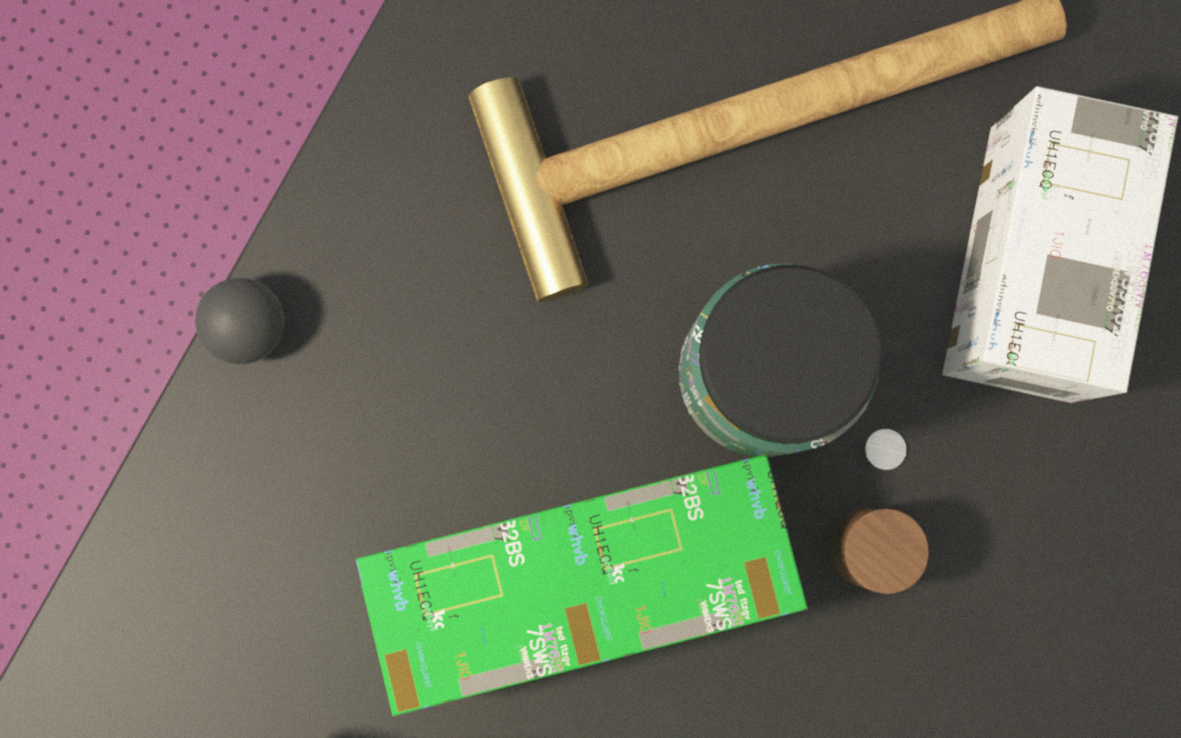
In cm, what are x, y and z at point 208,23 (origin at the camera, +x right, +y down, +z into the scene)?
(-44.9, -40.6, 167.4)

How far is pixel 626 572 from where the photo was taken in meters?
0.643

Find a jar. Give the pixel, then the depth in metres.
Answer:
[780,361], 0.615 metres

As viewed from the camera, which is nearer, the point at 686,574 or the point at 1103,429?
the point at 686,574

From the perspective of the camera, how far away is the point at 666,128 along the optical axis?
707 mm

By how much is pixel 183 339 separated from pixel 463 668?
1097 mm

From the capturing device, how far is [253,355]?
0.692m

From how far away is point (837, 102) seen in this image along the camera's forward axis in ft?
2.334

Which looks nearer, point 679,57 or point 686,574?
point 686,574

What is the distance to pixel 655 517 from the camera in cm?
64.5

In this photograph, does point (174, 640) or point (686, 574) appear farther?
point (174, 640)

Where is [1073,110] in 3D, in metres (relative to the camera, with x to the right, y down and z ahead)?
(0.222, -0.119, 0.655)

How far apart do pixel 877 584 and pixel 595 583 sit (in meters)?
0.135

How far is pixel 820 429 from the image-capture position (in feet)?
2.009

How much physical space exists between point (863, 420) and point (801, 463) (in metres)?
0.038

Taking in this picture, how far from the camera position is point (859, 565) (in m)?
0.669

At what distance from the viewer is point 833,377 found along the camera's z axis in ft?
2.015

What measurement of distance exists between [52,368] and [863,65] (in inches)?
47.50

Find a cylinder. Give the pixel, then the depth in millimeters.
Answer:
(878, 550), 670 millimeters
